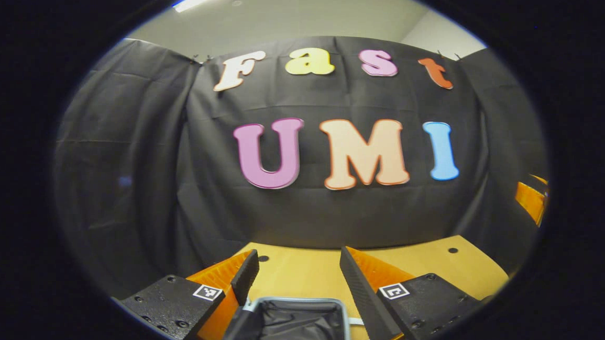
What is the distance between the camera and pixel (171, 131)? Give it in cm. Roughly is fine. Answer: 65
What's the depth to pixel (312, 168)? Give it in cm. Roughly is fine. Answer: 63
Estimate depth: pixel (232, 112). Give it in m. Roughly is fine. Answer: 0.70
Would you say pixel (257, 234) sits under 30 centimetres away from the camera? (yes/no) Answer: no
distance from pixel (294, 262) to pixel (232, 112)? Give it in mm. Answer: 788
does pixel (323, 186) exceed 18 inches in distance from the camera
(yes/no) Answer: yes
